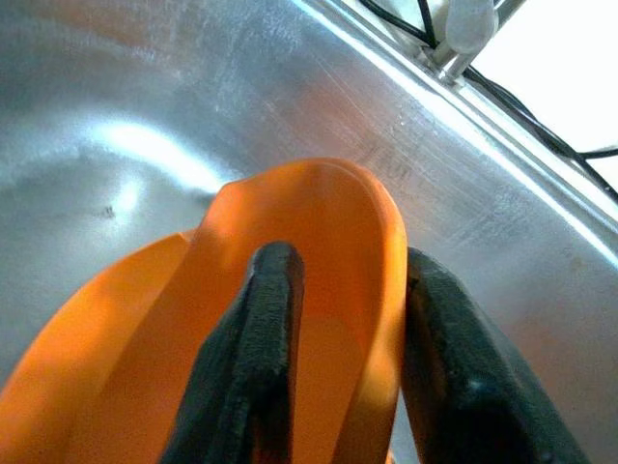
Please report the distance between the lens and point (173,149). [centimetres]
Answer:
About 31.5cm.
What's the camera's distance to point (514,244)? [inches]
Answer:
About 11.3in.
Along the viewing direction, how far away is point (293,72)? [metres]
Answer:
About 0.266m.
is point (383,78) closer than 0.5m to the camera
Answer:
Yes.
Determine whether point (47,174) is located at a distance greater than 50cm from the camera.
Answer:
No.
